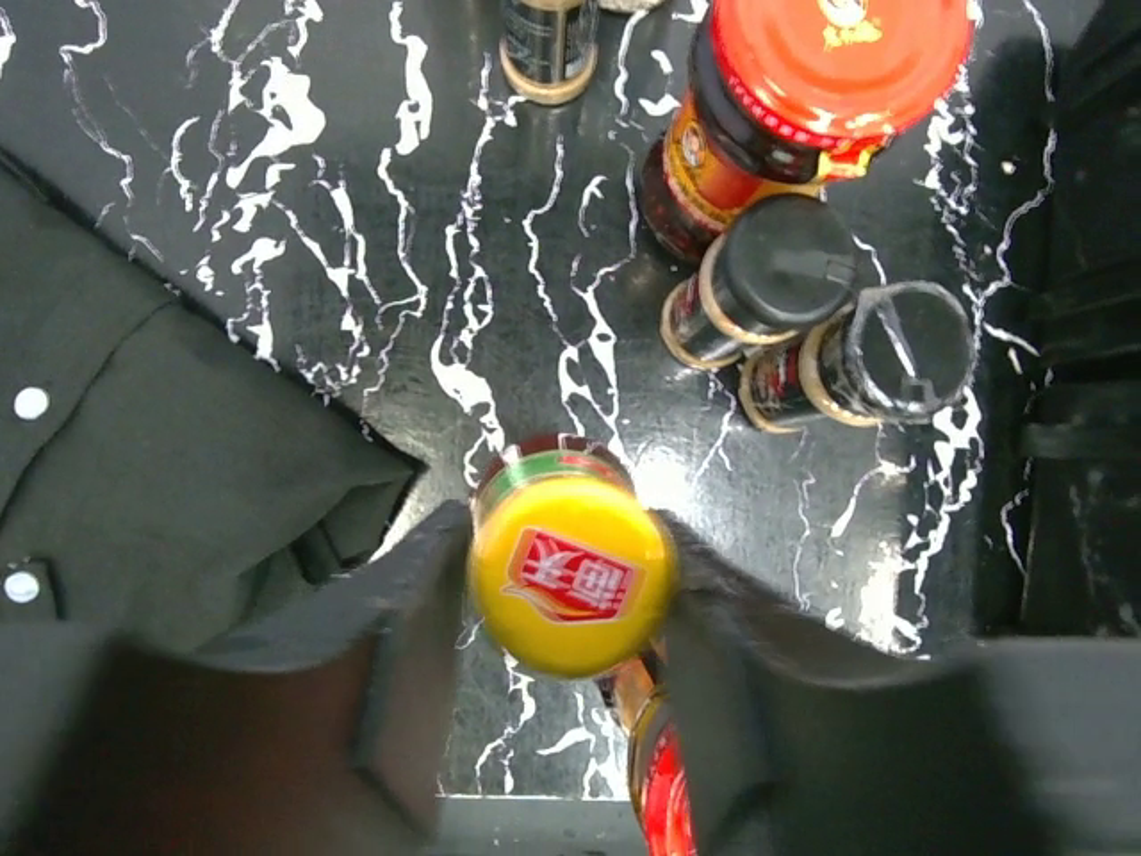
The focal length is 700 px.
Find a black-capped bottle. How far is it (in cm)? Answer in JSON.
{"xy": [774, 277], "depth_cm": 20.0}
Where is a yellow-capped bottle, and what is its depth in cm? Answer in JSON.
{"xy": [567, 562], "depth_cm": 10.9}
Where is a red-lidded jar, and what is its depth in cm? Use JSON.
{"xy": [803, 88], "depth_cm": 17.1}
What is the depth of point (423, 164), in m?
0.30
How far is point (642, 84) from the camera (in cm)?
30.7
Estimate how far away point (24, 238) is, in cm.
26.2
